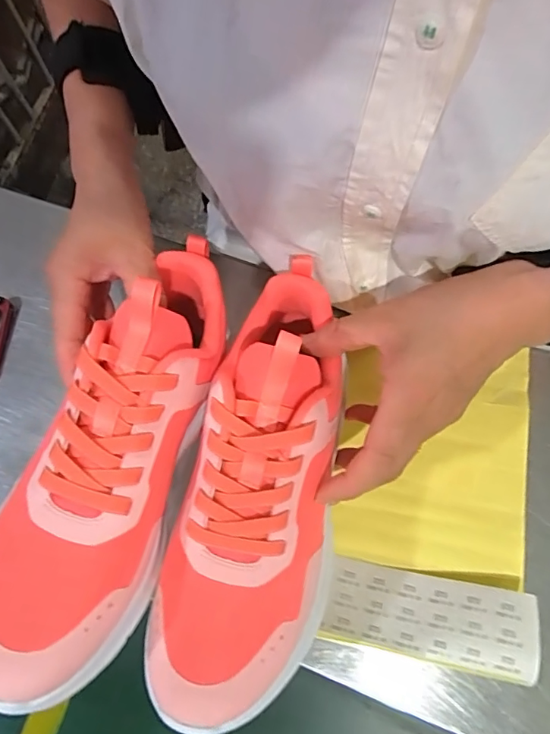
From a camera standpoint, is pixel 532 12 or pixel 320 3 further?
pixel 320 3

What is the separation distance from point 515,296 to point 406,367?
6.7 cm

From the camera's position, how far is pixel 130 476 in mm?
236

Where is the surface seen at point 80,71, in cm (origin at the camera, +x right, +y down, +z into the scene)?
(-12.1, -18.3, 30.0)

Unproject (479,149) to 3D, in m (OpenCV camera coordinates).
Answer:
(0.078, -0.082, 0.190)

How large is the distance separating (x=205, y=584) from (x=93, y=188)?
241 mm

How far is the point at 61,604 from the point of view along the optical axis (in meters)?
0.22

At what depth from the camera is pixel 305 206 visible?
250mm

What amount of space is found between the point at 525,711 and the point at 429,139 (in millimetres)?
909

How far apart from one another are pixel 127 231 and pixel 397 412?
19.0cm

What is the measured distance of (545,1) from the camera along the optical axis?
15.2 centimetres

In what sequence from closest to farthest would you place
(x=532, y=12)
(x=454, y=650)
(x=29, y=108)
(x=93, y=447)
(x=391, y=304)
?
(x=532, y=12)
(x=93, y=447)
(x=391, y=304)
(x=454, y=650)
(x=29, y=108)

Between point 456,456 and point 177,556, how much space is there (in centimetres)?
21.0

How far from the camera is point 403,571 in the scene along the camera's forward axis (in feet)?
1.10

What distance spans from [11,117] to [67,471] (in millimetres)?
1169

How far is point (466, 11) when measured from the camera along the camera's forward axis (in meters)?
0.16

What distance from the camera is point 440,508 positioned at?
343 millimetres

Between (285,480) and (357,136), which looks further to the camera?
(285,480)

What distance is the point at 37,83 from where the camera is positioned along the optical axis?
114.0cm

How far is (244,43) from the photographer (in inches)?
7.73

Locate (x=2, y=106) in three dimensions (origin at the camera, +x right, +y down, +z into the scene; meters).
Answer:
(-0.603, -0.574, 1.060)

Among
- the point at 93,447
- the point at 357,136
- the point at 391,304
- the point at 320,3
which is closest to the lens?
the point at 320,3

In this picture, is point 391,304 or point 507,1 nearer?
point 507,1
